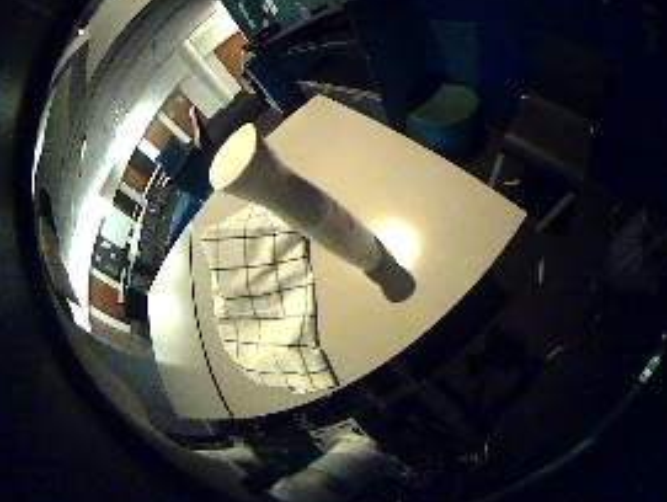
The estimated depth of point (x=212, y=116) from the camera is 3951 mm.
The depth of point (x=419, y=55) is 673 mm.
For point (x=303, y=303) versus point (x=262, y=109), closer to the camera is point (x=303, y=303).
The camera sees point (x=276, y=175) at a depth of 130 mm.
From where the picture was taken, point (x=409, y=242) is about 294 mm away.
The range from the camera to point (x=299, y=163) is 503 mm.
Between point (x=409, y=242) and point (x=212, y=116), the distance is 6277 mm.
